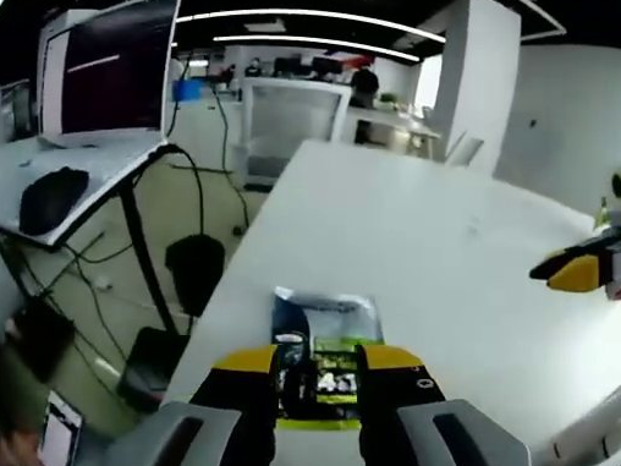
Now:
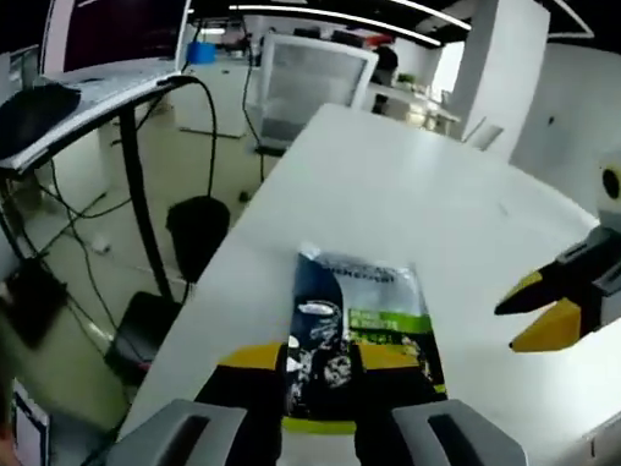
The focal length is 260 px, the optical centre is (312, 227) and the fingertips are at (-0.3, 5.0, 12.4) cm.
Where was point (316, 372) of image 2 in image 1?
[289, 385]
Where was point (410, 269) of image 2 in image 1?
[370, 300]
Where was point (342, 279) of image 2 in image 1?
[310, 313]
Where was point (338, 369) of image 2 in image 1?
[305, 383]
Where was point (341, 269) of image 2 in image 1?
[309, 305]
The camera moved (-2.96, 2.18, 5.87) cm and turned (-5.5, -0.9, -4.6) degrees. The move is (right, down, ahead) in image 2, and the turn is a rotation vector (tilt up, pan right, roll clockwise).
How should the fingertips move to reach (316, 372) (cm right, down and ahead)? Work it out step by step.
In image 1: (289, 385)
Lens distortion: too large to triangulate
Depth ≈ 14.7 cm
Right of the camera ≈ 0.2 cm
Down from the camera ≈ 9.2 cm
From the fingertips = (right, down, depth) - fingertips = (0.2, 9.2, 14.7) - (-0.3, 5.0, 12.4) = (0.5, 4.2, 2.3) cm
Between the fingers? no
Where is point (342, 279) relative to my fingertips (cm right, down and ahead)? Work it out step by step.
In image 1: (310, 313)
Lens distortion: small
With the camera's turn undone = (310, 313) rotated by (5.5, 0.9, 4.6) degrees = (308, 286)
Parallax in x = 308 - 342 = -34 px
Pixels from centre = 308 - 312 = -4 px
Depth = (focal length * move right - pixels from centre * move ahead) / parallax = (260 * (-2.96) - (-4) * 5.87) / (-34) = (-769.6 - (-23.48)) / (-34) = -746.12 / (-34) = 21.9 cm
Right of the camera = (x - centre x) * depth / focal length = (342 - 312) * 21.9 / 260 = 2.5 cm
Down from the camera = (y - centre y) * depth / focal length = (279 - 227) * 21.9 / 260 = 4.4 cm
From the fingertips = (right, down, depth) - fingertips = (2.5, 4.4, 21.9) - (-0.3, 5.0, 12.4) = (2.8, -0.6, 9.5) cm
Between the fingers? no
